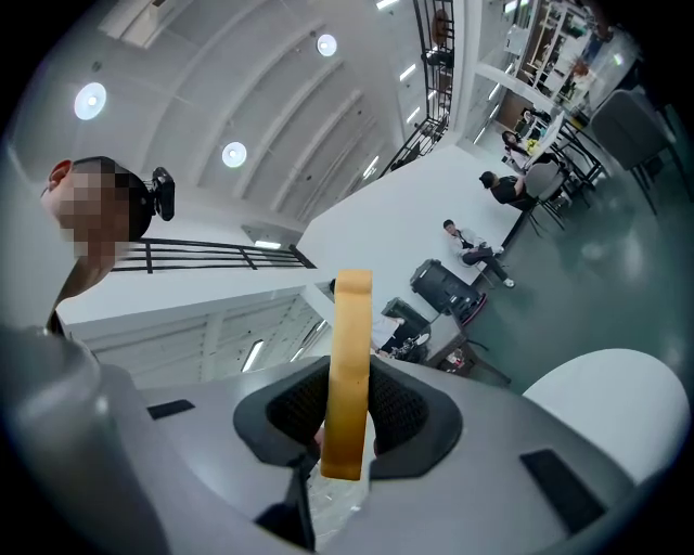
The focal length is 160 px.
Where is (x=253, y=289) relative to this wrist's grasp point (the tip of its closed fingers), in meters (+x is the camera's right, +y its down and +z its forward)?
(-1.153, 0.122, 1.754)

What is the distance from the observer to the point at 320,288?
3.372m

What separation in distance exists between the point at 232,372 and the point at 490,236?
605.4 centimetres

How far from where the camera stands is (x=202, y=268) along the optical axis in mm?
1726

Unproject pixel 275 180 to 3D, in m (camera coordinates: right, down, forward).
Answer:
(-2.378, -3.189, 4.782)

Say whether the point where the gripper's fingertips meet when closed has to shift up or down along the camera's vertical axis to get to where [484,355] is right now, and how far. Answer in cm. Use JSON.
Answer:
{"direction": "down", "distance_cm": 74.3}

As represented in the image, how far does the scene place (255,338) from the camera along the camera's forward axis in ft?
9.825

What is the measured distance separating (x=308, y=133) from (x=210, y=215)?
403.9 cm

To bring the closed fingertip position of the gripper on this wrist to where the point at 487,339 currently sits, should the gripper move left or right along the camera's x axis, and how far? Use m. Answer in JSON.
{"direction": "right", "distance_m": 1.515}

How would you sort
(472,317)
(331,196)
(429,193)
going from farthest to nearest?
(331,196)
(429,193)
(472,317)

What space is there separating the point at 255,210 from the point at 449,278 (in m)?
5.100

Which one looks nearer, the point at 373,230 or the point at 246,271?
the point at 246,271

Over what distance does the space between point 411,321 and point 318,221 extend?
284.6 centimetres

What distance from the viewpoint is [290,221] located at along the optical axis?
5.618 meters

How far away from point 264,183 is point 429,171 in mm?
4750

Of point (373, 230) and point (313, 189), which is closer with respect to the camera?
point (373, 230)

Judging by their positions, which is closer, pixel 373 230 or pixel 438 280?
pixel 438 280

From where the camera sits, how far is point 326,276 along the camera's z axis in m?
3.543

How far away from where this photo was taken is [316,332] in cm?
598.7

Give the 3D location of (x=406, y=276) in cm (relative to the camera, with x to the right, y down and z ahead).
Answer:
(109.2, 2.2, 294.2)

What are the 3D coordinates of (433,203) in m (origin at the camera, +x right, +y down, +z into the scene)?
(1.629, -1.376, 2.754)

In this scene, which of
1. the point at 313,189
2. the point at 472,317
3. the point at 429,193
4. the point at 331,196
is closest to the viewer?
the point at 472,317

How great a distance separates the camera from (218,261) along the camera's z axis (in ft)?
6.841

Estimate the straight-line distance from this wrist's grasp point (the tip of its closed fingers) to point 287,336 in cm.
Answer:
505.1

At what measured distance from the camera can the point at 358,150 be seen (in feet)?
20.069

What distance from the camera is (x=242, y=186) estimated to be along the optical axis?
159.13 inches

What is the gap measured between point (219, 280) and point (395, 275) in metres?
2.764
